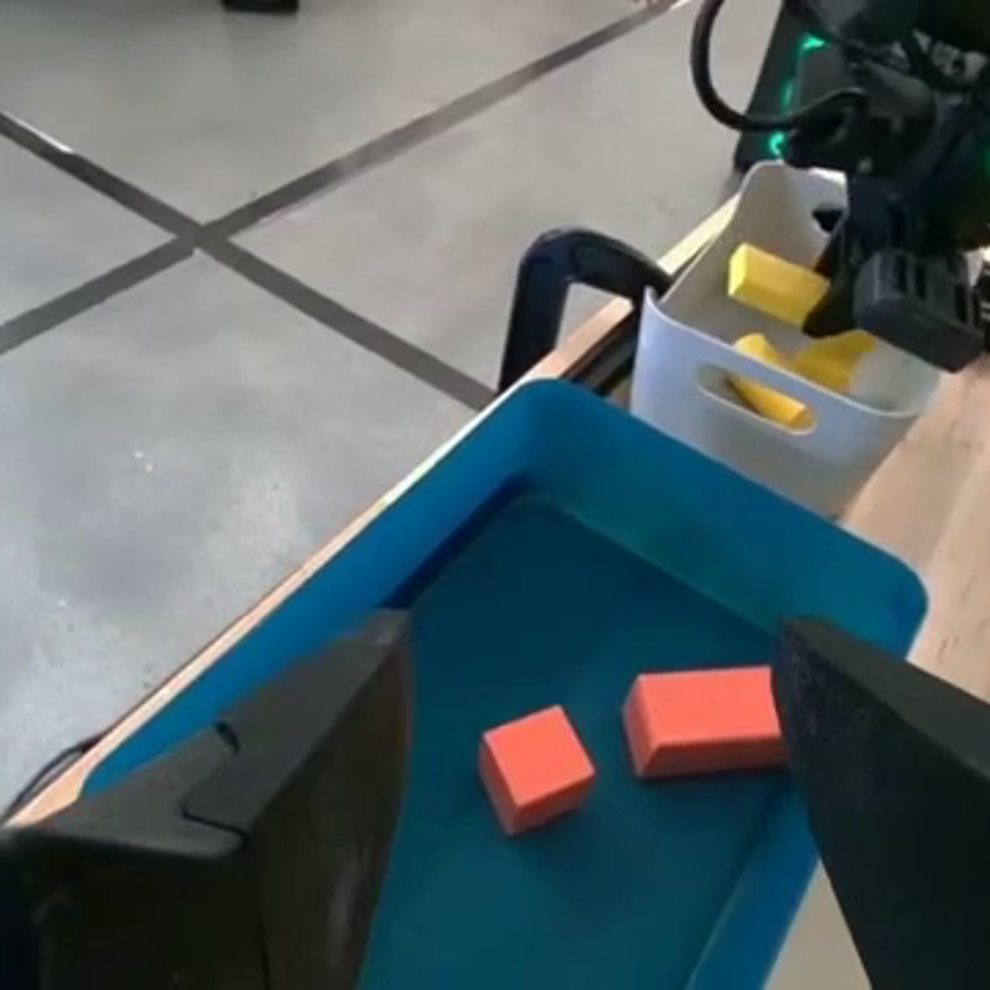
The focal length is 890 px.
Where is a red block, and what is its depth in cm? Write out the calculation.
Pixel: (702, 724)
Edges: (699, 672), (708, 771)
Size in pixels = √((708 − 699)² + (771 − 672)²) = 99 px
True size ≈ 3.7 cm
Distance from the camera = focal length × true size / size in pixels = 890 × 3.7 / 99 = 33.3 cm
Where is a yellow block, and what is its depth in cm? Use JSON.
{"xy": [776, 279], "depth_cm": 44.8}
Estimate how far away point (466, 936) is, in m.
0.294
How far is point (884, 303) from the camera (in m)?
0.348
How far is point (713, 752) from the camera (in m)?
0.329
